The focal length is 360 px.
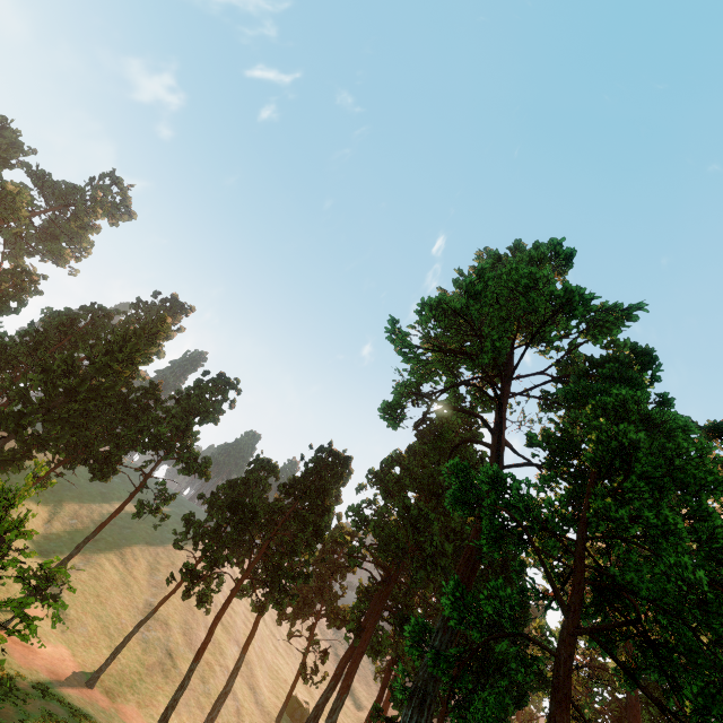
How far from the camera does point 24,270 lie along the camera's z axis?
49062 mm

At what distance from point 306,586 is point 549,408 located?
107 feet

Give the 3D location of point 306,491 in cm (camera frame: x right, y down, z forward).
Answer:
(-468, 1115, 3089)

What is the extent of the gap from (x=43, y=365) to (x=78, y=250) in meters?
36.2

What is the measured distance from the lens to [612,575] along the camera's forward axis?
12891 millimetres

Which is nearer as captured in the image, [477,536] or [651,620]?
[651,620]

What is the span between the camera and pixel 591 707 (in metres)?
30.3

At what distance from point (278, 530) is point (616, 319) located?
2964 centimetres

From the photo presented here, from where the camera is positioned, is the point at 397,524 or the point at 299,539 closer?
the point at 299,539

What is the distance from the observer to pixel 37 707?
22.0 m

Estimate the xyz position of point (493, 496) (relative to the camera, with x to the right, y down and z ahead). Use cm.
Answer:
(574, 588, 1576)

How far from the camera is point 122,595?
47.5m

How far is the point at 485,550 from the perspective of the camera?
15945 mm

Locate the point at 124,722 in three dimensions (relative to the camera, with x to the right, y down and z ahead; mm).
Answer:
(-18945, 28892, 28938)

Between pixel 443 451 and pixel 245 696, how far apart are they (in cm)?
4351

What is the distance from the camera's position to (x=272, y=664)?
6016 centimetres

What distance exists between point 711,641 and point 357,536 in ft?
128

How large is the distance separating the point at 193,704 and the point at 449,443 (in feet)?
128

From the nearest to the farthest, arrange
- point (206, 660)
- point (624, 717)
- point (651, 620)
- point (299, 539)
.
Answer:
point (651, 620) → point (299, 539) → point (624, 717) → point (206, 660)

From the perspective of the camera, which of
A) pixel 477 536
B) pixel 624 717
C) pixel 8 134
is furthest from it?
pixel 8 134

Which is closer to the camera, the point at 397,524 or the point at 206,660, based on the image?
the point at 397,524

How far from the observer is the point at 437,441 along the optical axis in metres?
29.3

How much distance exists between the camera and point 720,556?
11.5m
